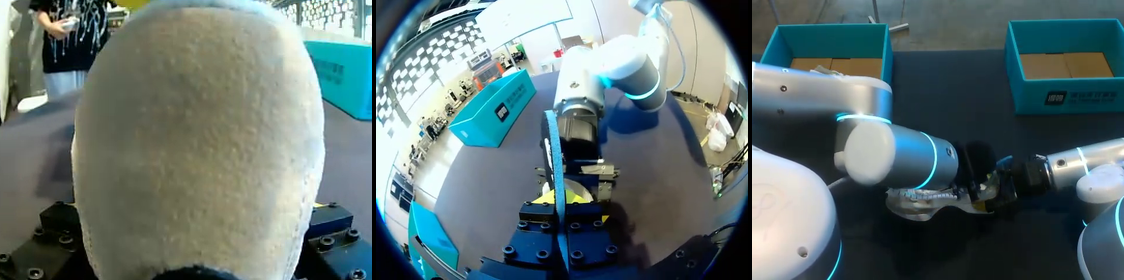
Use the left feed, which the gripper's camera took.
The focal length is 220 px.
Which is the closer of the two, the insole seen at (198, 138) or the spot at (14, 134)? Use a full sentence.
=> Of the insole seen at (198, 138) and the spot at (14, 134), the camera is closer to the insole seen at (198, 138).
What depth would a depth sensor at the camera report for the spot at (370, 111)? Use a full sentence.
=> In this image, the depth of the spot at (370, 111) is roughly 304 mm.
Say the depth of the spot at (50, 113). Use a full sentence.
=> The picture puts the spot at (50, 113) at a depth of 344 mm.
